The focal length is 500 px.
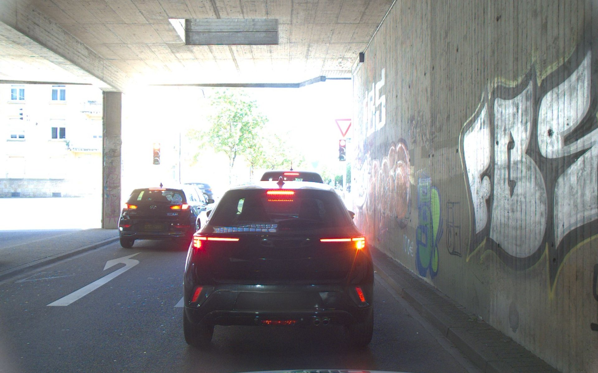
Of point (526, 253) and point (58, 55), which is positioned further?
point (58, 55)

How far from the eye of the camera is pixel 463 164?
6.22m

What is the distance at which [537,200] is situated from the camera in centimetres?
444

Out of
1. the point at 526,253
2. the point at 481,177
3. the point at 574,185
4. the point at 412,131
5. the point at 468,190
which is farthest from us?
the point at 412,131

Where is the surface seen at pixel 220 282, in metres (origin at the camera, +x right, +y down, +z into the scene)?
(-0.72, 0.82, 4.34)

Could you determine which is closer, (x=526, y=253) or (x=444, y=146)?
(x=526, y=253)

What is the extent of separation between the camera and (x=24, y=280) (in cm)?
767

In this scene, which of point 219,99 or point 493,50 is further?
point 219,99

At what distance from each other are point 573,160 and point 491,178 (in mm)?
1572

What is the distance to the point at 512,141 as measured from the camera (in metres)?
4.89

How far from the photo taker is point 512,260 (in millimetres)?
4899

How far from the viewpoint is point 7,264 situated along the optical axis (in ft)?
28.6

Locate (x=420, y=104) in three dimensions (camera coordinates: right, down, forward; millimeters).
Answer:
(1883, -1210, 8088)

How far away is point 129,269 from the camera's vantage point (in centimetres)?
877

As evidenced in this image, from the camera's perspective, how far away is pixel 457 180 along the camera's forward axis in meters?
6.45

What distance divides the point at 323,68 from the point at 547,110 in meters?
11.6

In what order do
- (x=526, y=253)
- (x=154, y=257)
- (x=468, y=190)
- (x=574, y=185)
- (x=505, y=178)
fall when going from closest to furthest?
1. (x=574, y=185)
2. (x=526, y=253)
3. (x=505, y=178)
4. (x=468, y=190)
5. (x=154, y=257)

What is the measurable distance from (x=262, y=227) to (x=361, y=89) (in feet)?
34.5

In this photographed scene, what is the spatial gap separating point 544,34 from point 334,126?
15.5 metres

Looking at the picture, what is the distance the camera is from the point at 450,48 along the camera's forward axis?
22.1ft

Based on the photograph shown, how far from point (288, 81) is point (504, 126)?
41.8ft

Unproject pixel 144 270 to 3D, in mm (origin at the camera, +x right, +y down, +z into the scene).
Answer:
(-2744, 1438, 8669)

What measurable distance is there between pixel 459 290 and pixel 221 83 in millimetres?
12969
